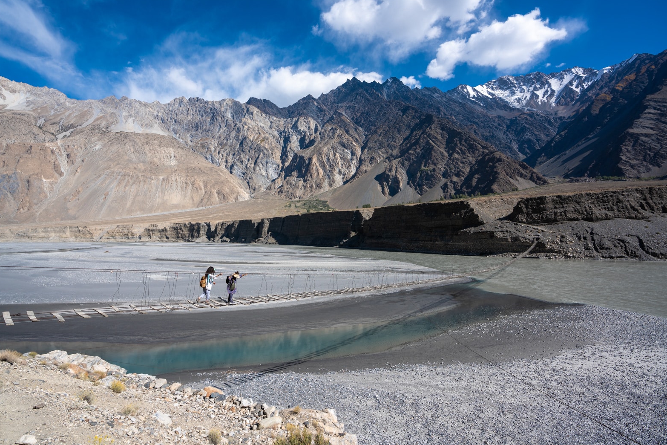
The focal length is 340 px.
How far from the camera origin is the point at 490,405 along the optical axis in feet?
22.9

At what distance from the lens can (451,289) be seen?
22.4 meters

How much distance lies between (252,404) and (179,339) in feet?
22.4

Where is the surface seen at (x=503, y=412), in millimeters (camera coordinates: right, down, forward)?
(3402, 3801, 6699)

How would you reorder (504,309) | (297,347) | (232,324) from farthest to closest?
(504,309), (232,324), (297,347)

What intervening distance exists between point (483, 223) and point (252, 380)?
151 ft

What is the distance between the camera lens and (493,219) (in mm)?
49602

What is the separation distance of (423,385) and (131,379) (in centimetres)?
642

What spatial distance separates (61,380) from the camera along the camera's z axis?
575cm

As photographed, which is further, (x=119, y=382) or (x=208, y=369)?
(x=208, y=369)

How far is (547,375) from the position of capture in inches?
334

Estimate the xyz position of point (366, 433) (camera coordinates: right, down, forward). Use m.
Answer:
(0.59, 3.70, 5.89)

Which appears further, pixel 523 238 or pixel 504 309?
pixel 523 238

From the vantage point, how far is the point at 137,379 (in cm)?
694

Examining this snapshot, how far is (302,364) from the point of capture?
31.3 feet

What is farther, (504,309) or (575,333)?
(504,309)

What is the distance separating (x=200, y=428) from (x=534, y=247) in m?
44.7

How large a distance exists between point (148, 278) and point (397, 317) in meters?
17.4

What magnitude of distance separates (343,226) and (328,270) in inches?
1556

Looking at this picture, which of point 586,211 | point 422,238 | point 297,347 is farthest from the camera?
point 422,238

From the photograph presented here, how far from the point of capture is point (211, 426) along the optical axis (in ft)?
16.6

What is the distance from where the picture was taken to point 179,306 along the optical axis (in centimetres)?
1557

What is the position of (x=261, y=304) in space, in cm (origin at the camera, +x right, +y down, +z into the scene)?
(-353, 402, 1650)
